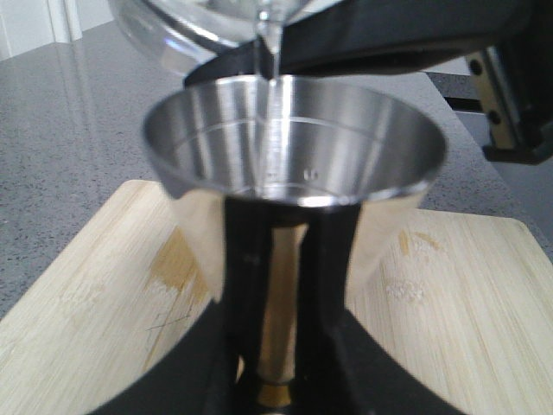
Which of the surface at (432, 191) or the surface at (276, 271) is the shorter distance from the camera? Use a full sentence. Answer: Of the surface at (432, 191) and the surface at (276, 271), nearest the camera position is the surface at (276, 271).
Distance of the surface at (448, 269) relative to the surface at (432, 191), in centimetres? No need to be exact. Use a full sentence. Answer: Going straight from the surface at (432, 191) to the surface at (448, 269) covers 13 cm.
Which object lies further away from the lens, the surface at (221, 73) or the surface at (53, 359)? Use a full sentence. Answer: Comparing the surface at (53, 359) and the surface at (221, 73), the more distant object is the surface at (53, 359).
